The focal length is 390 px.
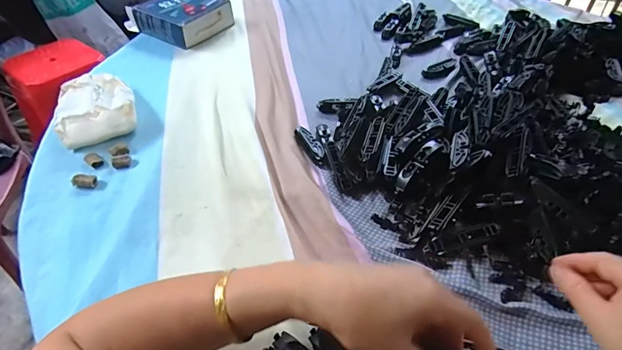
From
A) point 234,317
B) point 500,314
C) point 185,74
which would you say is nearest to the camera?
point 234,317

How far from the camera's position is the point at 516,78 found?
61.4 centimetres

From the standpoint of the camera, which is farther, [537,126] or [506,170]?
[537,126]

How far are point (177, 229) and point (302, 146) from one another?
199 mm

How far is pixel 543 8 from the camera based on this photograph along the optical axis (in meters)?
0.92

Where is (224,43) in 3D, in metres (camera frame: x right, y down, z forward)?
(-0.176, -0.266, 0.781)

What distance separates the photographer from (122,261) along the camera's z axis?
0.42 m

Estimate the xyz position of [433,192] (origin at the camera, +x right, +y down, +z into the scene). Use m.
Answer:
(0.144, 0.020, 0.456)

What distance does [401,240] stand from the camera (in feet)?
1.42

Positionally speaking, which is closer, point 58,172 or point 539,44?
point 58,172

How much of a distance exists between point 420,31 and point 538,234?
51.3cm

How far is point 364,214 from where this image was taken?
462 mm

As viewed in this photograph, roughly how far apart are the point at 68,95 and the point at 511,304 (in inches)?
26.25

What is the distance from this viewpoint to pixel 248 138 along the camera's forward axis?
55.4 centimetres

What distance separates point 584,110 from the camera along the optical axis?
1.972ft

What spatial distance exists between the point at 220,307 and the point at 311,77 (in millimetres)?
490

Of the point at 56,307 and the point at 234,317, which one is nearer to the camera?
the point at 234,317

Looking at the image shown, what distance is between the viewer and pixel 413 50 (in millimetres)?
761

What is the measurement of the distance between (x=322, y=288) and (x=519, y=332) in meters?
0.23

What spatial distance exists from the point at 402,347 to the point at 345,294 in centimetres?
5.1

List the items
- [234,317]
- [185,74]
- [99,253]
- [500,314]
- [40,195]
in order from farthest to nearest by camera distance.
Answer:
[185,74], [40,195], [99,253], [500,314], [234,317]

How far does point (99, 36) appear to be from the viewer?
210.7cm

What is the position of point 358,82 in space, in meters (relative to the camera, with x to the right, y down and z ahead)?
(0.082, -0.162, 0.676)
